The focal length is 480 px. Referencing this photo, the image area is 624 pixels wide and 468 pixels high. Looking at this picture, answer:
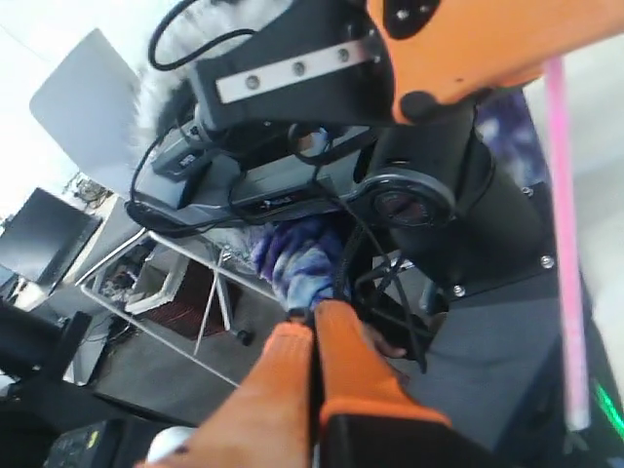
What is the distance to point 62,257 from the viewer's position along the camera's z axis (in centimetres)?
220.1

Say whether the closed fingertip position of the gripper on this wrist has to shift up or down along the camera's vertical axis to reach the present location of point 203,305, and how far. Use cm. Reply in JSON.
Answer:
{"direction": "down", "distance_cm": 44.5}

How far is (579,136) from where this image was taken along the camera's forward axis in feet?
1.451

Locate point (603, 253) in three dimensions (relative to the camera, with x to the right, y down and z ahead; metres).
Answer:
(0.219, 0.029, 0.363)

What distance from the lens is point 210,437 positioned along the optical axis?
66 mm

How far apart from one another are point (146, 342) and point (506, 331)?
9.746 ft

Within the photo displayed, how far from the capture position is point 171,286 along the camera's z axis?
8.223 feet

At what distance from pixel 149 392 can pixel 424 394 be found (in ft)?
8.420

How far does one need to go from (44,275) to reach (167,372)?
84.2 centimetres

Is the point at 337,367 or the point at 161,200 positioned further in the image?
the point at 161,200

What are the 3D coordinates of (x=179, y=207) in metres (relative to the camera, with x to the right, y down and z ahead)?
(-0.143, -0.008, 0.528)

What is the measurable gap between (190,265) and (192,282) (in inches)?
3.53

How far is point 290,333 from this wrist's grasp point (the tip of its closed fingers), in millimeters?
24

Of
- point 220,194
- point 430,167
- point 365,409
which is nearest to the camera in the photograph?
point 365,409

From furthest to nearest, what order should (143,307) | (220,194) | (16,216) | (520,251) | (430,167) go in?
(143,307) → (16,216) → (220,194) → (520,251) → (430,167)

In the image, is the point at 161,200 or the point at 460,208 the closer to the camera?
the point at 460,208

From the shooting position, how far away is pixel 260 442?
0.064m

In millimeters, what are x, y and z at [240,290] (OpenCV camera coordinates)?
(-378, 409, 2590)

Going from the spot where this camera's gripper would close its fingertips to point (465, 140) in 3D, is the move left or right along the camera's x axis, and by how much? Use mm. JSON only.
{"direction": "right", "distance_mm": 106}

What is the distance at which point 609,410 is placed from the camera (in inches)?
11.76

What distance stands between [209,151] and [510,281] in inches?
11.25

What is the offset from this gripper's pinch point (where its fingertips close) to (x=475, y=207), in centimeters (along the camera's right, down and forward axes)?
(11.4, -3.9, 21.8)

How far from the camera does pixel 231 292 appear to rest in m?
2.610

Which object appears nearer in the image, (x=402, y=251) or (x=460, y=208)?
(x=460, y=208)

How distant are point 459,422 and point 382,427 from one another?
317 millimetres

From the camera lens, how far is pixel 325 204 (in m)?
0.418

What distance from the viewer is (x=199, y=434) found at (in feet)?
0.214
